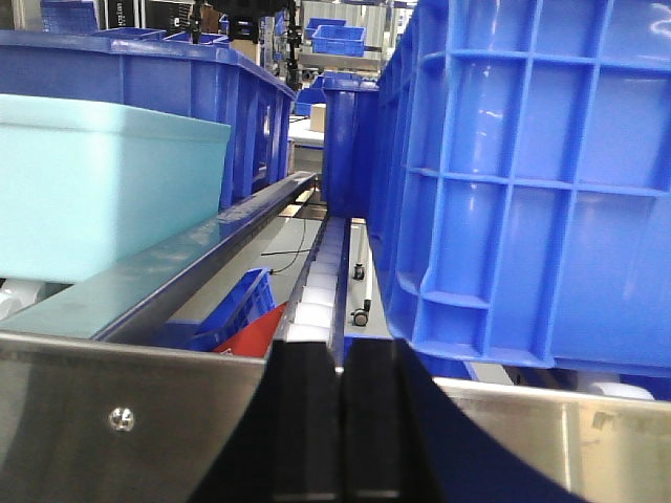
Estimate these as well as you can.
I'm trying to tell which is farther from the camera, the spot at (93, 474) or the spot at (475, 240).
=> spot at (475, 240)
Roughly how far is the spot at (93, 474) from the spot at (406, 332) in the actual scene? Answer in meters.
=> 0.161
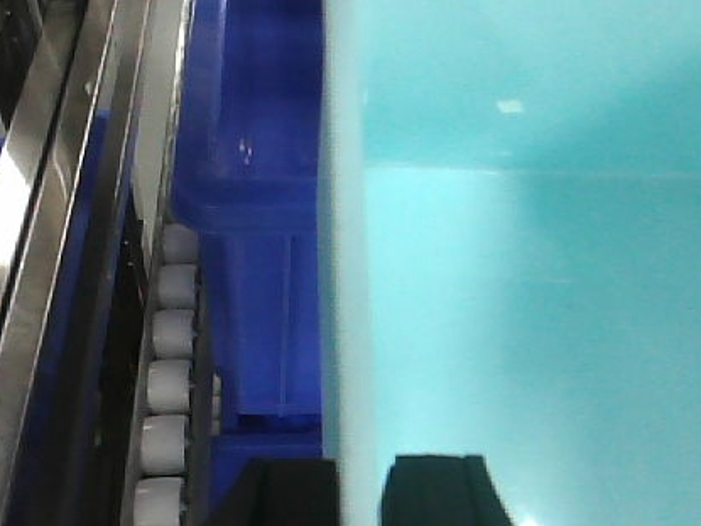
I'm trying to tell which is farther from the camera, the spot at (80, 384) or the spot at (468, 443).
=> spot at (80, 384)
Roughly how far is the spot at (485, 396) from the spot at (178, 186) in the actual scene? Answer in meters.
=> 0.170
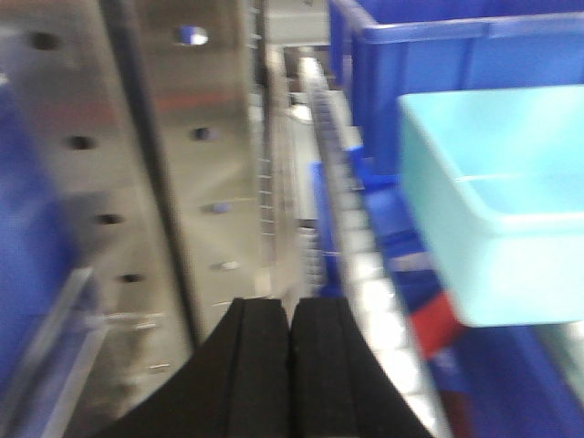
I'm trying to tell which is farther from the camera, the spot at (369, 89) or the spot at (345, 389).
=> spot at (369, 89)
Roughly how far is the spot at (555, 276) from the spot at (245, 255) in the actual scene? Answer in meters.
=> 0.201
